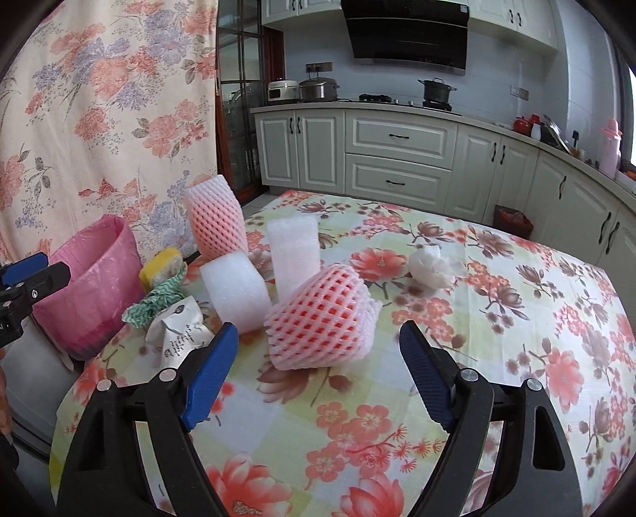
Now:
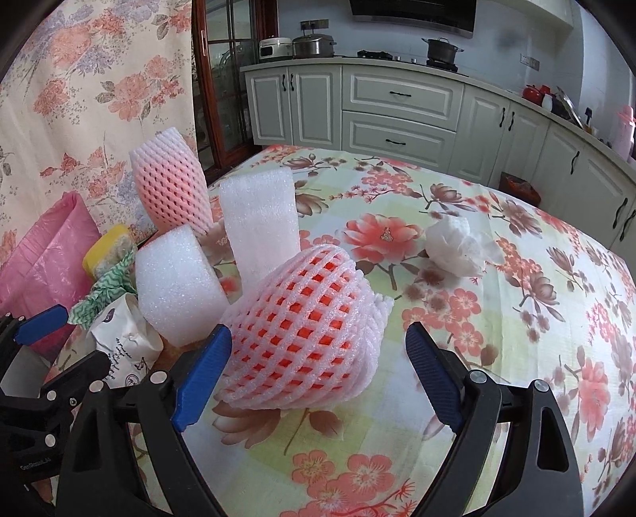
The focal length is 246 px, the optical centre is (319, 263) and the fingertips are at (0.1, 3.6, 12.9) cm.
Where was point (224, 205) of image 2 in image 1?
[271, 238]
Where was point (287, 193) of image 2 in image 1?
[313, 231]
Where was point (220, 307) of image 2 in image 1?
[266, 307]
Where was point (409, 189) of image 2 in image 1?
[400, 228]
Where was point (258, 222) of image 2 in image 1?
[292, 250]
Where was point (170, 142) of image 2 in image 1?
[219, 187]
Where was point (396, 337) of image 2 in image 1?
[387, 329]
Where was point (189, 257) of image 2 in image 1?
[249, 272]
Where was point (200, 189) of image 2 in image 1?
[241, 225]
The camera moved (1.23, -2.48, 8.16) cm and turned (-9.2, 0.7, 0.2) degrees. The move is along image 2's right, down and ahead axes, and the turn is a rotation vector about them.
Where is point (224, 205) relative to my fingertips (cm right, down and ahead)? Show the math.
Same point in image 1: (271, 238)
Lens distortion: too large to triangulate
Depth by eye ≈ 15.6 cm
Right of the camera ≈ -6.5 cm
Down from the camera ≈ -3.9 cm
From the fingertips = (right, down, depth) - fingertips = (-6.5, -3.9, 15.6) - (0.1, 3.6, 12.9) = (-6.6, -7.5, 2.7) cm
Between the fingers? no
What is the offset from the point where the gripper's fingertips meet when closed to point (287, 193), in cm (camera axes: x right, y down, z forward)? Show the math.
Same point in image 1: (313, 231)
Lens distortion: small
Corrected for the turn = (313, 231) rotated by (9.2, -0.7, -0.2) degrees = (310, 190)
Parallax in x = 310 - 287 = 23 px
Pixels from centre = 310 - 319 = -9 px
Depth = (focal length × move right - pixels from centre × move ahead) / parallax = (246 × 1.23 - (-9) × 8.16) / 23 = (302.58 - (-73.44)) / 23 = 376.02 / 23 = 16.3 cm
Right of the camera ≈ -2.2 cm
Down from the camera ≈ -4.8 cm
From the fingertips = (right, down, depth) - fingertips = (-2.2, -4.8, 16.3) - (0.1, 3.6, 12.9) = (-2.3, -8.4, 3.4) cm
Between the fingers? no
